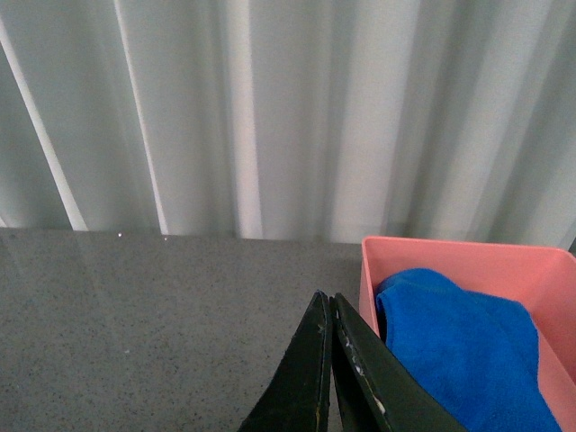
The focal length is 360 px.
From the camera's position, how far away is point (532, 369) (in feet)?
1.091

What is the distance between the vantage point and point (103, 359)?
1.340 feet

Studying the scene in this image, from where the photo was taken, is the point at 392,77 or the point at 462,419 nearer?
the point at 462,419

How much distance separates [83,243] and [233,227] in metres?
0.255

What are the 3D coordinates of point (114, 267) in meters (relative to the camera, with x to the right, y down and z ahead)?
(-0.268, 0.073, 0.551)

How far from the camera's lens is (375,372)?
69 mm

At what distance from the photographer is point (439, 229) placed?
1.931 feet

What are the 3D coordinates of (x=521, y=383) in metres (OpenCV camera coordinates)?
(0.205, 0.144, 0.312)

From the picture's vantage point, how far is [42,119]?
1.665 ft

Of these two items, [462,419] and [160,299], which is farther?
[160,299]

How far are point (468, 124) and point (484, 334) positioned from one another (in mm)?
290

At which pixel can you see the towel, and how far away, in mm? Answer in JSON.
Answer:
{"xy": [468, 346], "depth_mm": 320}

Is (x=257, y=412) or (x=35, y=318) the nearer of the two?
(x=257, y=412)

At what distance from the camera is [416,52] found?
0.454m

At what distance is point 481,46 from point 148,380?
1.815 feet

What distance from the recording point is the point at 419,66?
0.474 m

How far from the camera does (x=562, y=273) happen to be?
426 mm

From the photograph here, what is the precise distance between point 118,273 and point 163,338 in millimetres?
161

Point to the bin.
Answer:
[450,252]
